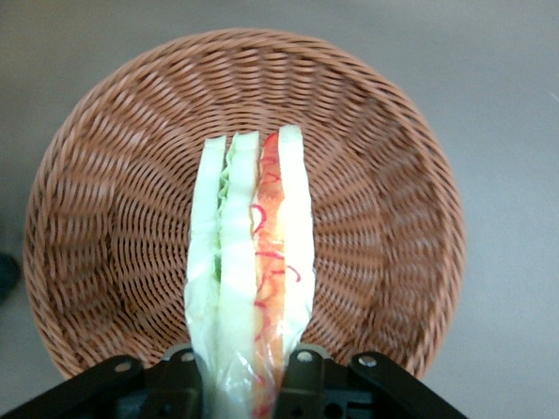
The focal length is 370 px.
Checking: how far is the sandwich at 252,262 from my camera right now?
12.0cm
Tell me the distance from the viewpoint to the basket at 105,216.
27.9cm
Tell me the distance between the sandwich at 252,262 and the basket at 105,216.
20.3cm
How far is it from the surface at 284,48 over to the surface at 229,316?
19.2cm
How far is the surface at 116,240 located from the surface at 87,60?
15.0cm
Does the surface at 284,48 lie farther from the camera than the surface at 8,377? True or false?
False
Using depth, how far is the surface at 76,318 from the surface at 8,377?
10.6cm
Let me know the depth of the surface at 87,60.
29.6cm
